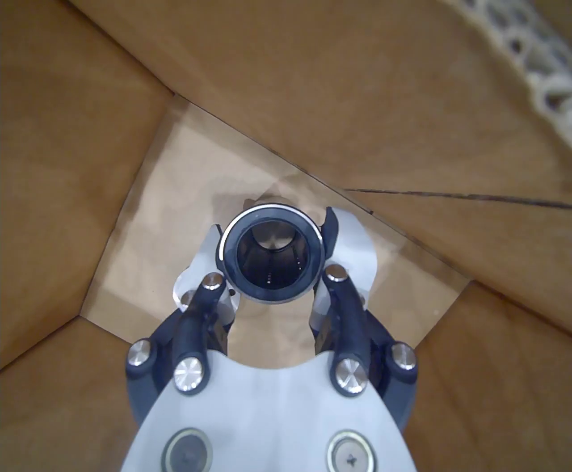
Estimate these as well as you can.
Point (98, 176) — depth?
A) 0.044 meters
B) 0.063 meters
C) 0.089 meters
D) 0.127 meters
D
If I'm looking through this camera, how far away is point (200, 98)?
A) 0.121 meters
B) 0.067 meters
A
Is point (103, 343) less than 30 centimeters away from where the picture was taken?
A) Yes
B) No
A
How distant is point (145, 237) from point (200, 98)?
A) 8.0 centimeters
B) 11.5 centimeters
B
